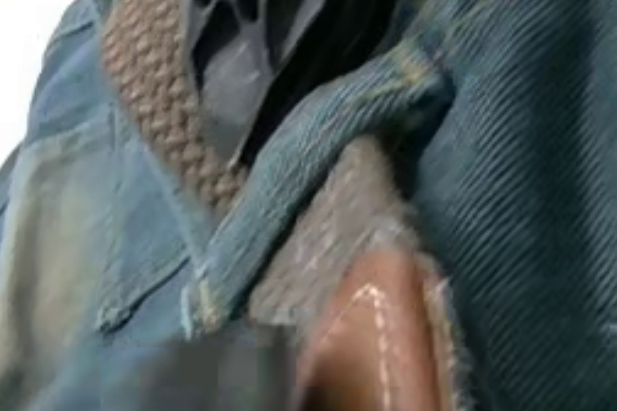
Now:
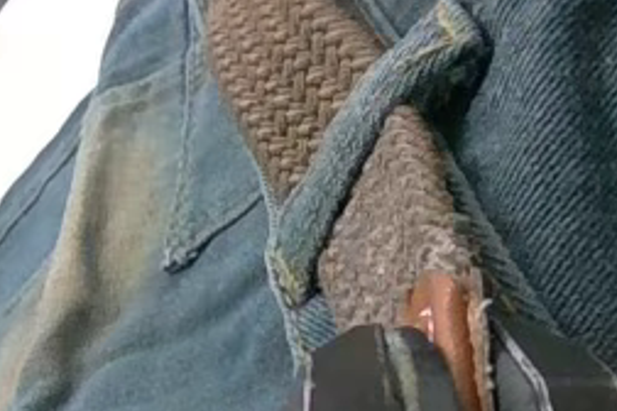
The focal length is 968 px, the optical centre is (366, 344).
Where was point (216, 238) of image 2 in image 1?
[148, 298]
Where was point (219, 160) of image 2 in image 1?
[148, 215]
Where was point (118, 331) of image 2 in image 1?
[52, 396]
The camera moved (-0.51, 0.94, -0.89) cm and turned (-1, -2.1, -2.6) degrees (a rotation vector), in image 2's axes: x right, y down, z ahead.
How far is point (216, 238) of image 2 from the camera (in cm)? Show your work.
Same point in image 1: (148, 298)
Lens distortion: small
Without the rotation = (148, 298) rotated by (1, 2.1, 2.6) degrees = (187, 272)
Disparity in y = 272 - 238 = 34 px
Pixels from centre = 272 - 344 = -72 px
Depth = (focal length · move down - pixels from centre · move ahead) / disparity = (968 · 0.94 - (-72) · (-0.89)) / 34 = (909.92 - 64.08) / 34 = 845.84 / 34 = 24.9 cm
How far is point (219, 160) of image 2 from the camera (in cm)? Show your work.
Same point in image 1: (148, 215)
Lens distortion: small
Without the rotation = (148, 215) rotated by (1, 2.1, 2.6) degrees = (191, 190)
Disparity in y = 190 - 160 = 30 px
Pixels from centre = 190 - 344 = -154 px
Depth = (focal length · move down - pixels from centre · move ahead) / disparity = (968 · 0.94 - (-154) · (-0.89)) / 30 = (909.92 - 137.06) / 30 = 772.86 / 30 = 25.8 cm
